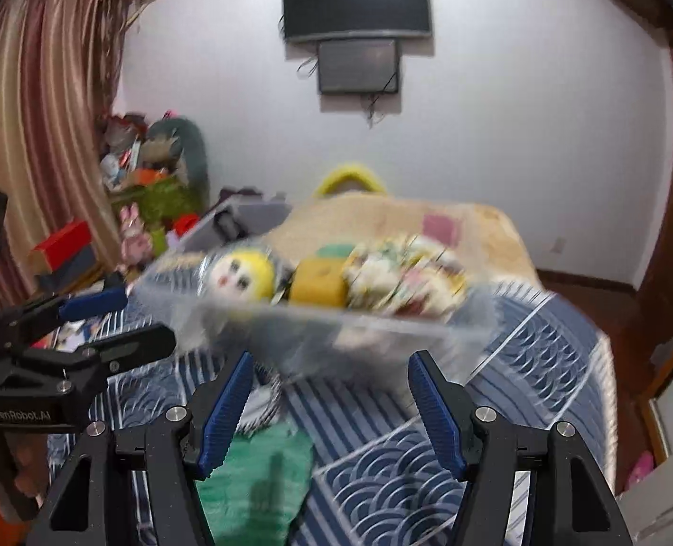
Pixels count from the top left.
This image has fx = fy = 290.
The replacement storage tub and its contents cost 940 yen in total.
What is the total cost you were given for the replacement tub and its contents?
940 yen

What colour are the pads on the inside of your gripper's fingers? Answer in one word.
Blue

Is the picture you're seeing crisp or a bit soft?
The picture is a bit soft and blurry, especially around the tub and its contents.

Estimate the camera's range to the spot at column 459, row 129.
It's about 125 centimetres away.

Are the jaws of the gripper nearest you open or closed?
Open

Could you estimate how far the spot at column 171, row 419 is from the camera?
I'd estimate 7 centimetres.

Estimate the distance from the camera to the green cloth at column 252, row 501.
It's about 12 centimetres away.

